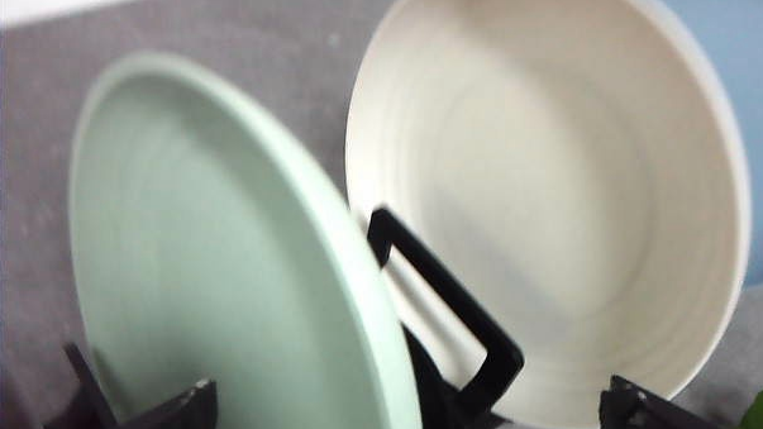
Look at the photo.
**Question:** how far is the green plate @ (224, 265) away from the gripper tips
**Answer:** 4.1 inches

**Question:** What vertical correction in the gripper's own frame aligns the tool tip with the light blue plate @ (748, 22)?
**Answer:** Up by 3.7 inches

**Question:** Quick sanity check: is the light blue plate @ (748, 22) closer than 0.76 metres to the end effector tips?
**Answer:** Yes

